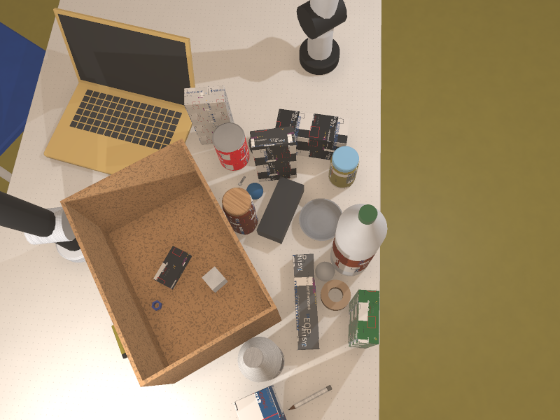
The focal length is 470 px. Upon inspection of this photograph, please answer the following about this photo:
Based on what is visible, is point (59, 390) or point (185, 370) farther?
point (59, 390)

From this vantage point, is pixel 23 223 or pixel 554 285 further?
pixel 554 285

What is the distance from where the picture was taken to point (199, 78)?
1.230 meters

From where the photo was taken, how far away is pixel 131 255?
3.548ft

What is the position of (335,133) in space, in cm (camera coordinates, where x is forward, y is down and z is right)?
(105.6, -17.2, 12.5)

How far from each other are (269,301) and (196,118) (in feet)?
1.508

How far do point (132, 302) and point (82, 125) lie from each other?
491mm

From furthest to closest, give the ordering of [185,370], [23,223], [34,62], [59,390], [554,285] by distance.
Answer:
[554,285] > [34,62] > [59,390] > [185,370] > [23,223]

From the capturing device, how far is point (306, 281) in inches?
39.76

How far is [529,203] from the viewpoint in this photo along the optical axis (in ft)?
6.004

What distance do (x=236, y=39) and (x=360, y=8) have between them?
0.348 metres

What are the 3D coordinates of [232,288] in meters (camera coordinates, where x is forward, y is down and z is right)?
(1.046, 0.175, -0.106)

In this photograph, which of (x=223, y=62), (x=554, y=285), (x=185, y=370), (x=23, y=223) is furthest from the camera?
(x=554, y=285)

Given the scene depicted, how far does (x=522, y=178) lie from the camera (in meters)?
1.864

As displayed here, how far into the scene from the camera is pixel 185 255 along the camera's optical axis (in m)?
1.053

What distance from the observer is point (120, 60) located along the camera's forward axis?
1.129 meters

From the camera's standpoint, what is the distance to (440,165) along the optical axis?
1.897 m

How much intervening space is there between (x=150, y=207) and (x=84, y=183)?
19.2 centimetres

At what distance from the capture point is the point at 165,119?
1181mm

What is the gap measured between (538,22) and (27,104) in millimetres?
2107

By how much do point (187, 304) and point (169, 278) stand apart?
0.225 feet

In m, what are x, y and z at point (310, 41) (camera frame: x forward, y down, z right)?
(1.144, -0.408, 0.074)
